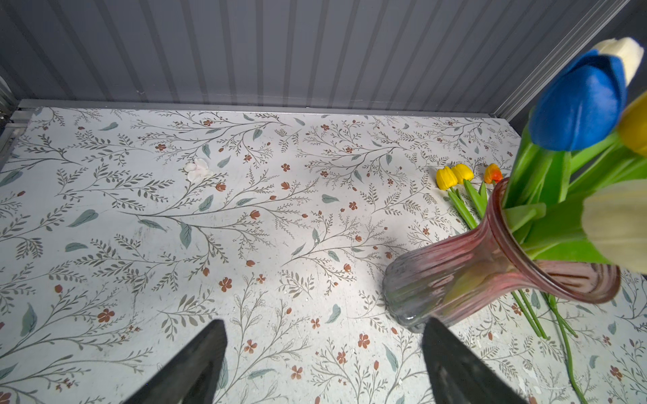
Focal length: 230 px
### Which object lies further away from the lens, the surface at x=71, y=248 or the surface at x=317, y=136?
surface at x=317, y=136

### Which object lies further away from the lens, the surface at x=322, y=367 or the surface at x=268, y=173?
surface at x=268, y=173

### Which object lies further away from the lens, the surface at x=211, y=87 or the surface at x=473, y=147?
surface at x=473, y=147

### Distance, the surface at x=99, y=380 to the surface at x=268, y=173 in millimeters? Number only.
311

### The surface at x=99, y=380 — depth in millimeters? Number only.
232

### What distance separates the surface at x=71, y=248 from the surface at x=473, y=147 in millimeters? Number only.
782

